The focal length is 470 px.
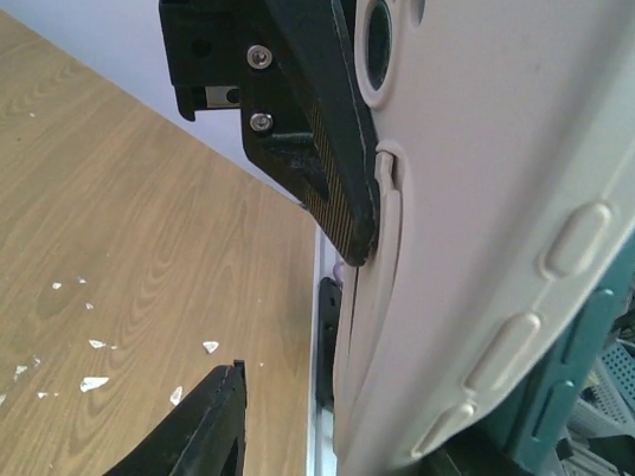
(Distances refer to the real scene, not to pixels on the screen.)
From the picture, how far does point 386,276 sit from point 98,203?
1.545 ft

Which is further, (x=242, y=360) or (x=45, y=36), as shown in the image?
(x=45, y=36)

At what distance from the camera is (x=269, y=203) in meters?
0.70

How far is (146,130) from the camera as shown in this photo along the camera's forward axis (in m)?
0.61

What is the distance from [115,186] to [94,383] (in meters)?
0.23

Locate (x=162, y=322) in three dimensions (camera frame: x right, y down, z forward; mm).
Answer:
(-145, 79, 436)

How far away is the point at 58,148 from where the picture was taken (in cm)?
48.9

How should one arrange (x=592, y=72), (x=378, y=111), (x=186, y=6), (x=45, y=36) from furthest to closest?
(x=45, y=36), (x=186, y=6), (x=378, y=111), (x=592, y=72)

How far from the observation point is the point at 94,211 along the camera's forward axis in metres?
0.47

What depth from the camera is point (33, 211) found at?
16.54 inches

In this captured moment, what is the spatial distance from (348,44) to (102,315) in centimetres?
37.4

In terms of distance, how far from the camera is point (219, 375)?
0.09m

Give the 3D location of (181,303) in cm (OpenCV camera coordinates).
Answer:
(-13.6, 6.6, 46.5)

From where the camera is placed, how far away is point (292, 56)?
9.9 centimetres

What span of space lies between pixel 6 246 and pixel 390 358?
16.32 inches

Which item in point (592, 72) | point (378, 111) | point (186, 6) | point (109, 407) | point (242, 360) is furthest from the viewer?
point (242, 360)

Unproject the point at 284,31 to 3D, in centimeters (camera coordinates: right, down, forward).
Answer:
(-0.7, -4.5, 10.0)

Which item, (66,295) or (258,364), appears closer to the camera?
(66,295)

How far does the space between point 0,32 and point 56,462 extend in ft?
1.68

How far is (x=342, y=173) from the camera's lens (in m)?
0.09

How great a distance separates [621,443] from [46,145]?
50.40 inches

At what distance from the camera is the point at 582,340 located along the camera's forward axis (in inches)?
1.94

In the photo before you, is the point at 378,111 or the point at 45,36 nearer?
the point at 378,111
